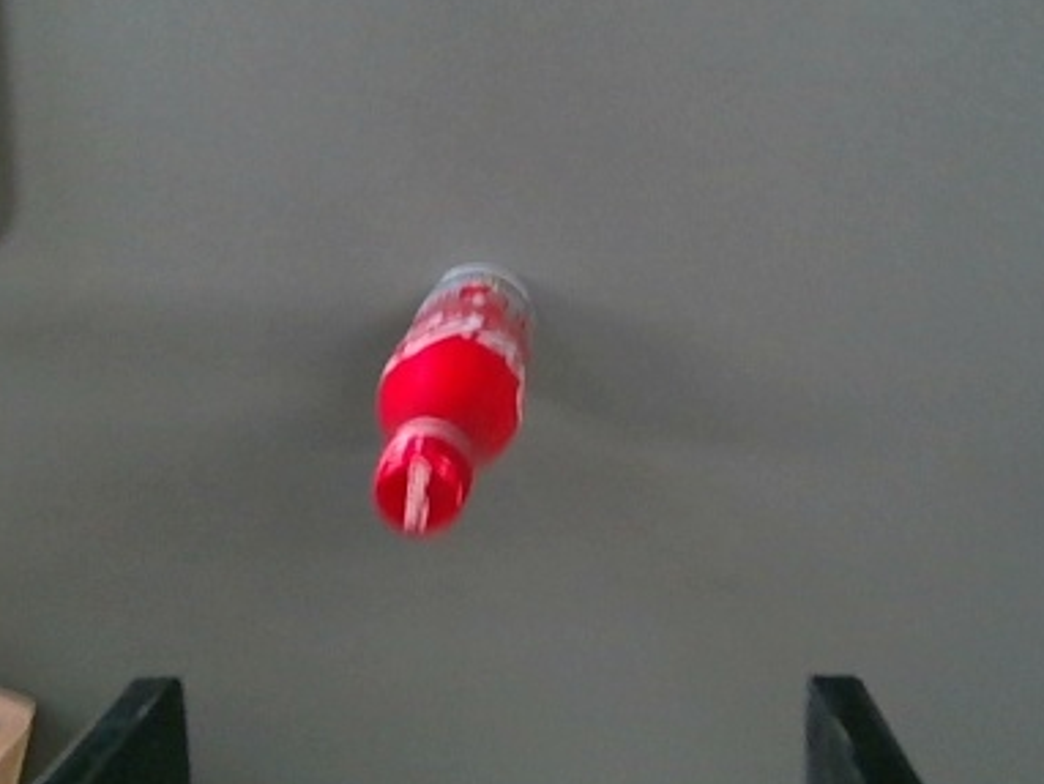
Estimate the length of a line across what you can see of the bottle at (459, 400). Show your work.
Physical size ≈ 4.6 cm
Edges: (378, 391), (519, 408)
Apparent size = √((519 − 378)² + (408 − 391)²) = 142 px
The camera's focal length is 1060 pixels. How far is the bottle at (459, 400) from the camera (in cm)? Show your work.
Distance from the camera = focal length × physical size ÷ apparent size = 1060 × 4.6 ÷ 142 = 34.3 cm
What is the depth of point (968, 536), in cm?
49.1
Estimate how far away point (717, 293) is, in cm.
46.4
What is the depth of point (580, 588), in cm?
50.3
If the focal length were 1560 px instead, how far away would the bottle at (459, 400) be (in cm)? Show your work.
Distance from the camera = focal length × physical size ÷ apparent size = 1560 × 4.6 ÷ 142 = 50.5 cm
